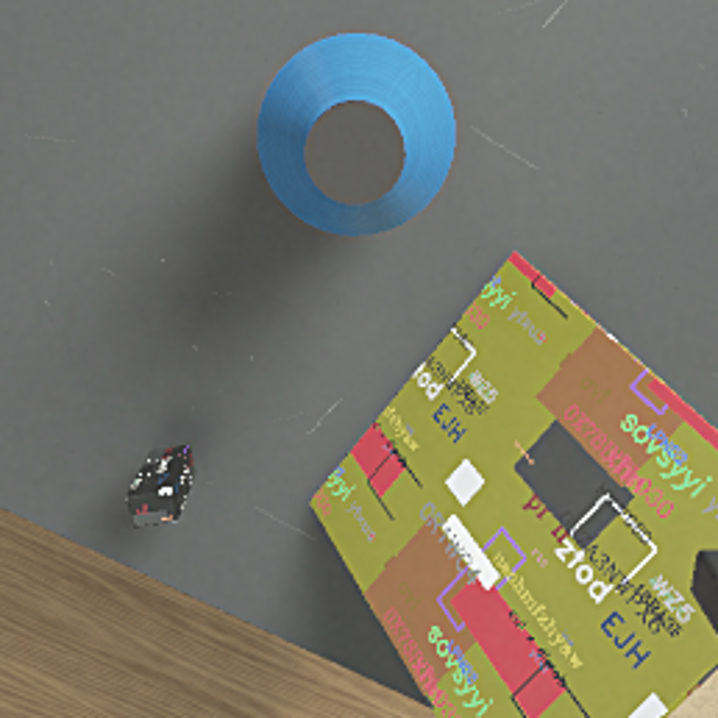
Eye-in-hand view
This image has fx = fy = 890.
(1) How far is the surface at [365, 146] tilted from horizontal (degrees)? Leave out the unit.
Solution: 0
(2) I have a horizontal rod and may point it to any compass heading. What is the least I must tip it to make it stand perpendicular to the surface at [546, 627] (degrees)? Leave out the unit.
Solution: 34
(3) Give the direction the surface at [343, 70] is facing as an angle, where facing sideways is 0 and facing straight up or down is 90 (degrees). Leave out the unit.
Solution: 34
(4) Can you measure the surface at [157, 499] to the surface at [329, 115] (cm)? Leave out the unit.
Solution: 23
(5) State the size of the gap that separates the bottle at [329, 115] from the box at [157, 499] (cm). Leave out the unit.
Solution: 16
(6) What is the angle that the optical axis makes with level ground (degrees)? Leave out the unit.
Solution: 71
